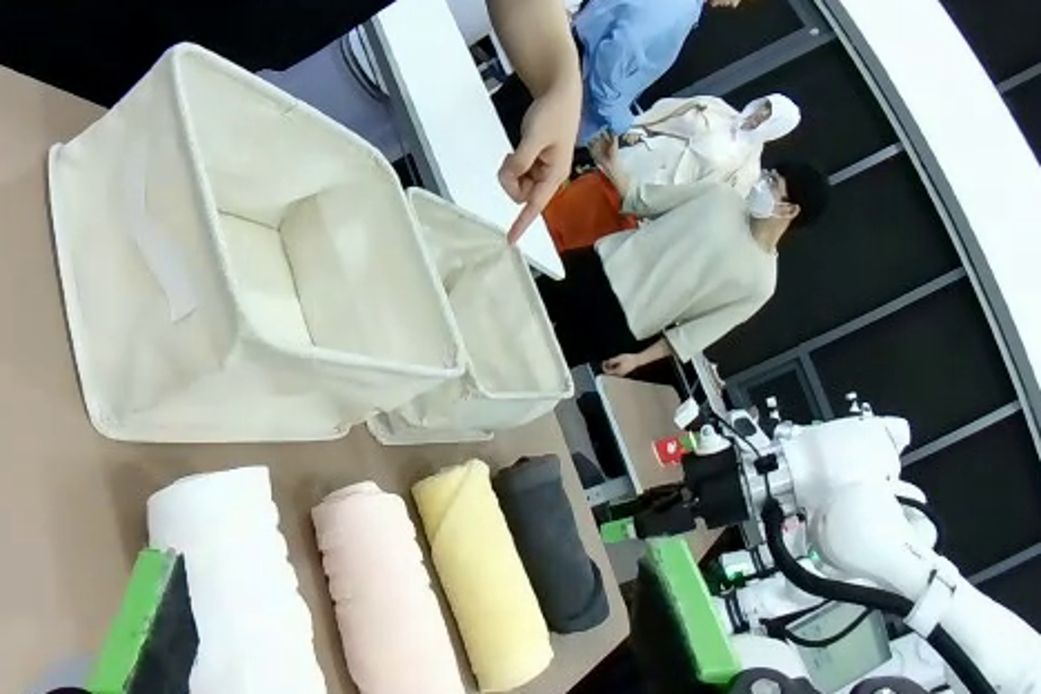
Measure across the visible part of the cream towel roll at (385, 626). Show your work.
Physical size ≈ 7.4 cm
Endpoints: (342, 640), (440, 610)
Apparent size = √((440 − 342)² + (640 − 610)²) = 102 px
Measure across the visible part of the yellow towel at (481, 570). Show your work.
Physical size ≈ 20.9 cm
Endpoints: (445, 469), (522, 682)
Apparent size = √((522 − 445)² + (682 − 469)²) = 226 px
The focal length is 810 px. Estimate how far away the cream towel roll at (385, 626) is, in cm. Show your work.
Depth = focal length × physical size ÷ apparent size = 810 × 7.4 ÷ 102 = 58.8 cm
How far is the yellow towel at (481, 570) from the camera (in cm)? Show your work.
Depth = focal length × physical size ÷ apparent size = 810 × 20.9 ÷ 226 = 74.9 cm
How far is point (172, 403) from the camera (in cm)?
46.2
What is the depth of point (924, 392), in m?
3.26
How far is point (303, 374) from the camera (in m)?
0.49
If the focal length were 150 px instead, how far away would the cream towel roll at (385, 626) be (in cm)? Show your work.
Depth = focal length × physical size ÷ apparent size = 150 × 7.4 ÷ 102 = 10.9 cm
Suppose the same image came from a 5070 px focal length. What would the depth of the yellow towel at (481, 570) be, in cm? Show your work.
Depth = focal length × physical size ÷ apparent size = 5070 × 20.9 ÷ 226 = 468.9 cm
